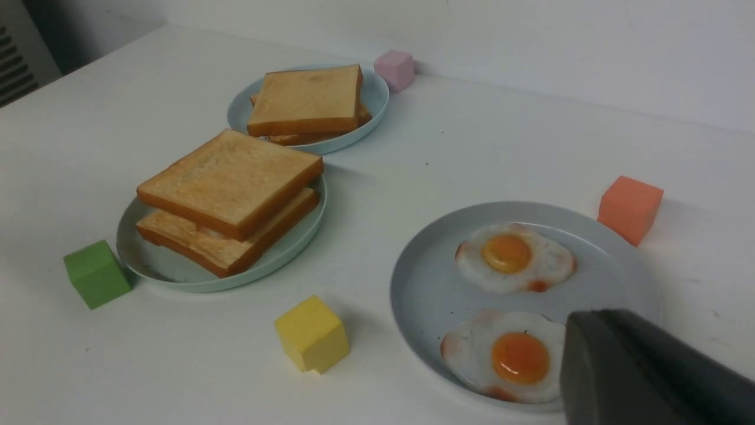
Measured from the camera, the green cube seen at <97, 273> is 422 mm away.
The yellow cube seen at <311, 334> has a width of 44 mm.
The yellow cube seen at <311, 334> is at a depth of 352 mm.
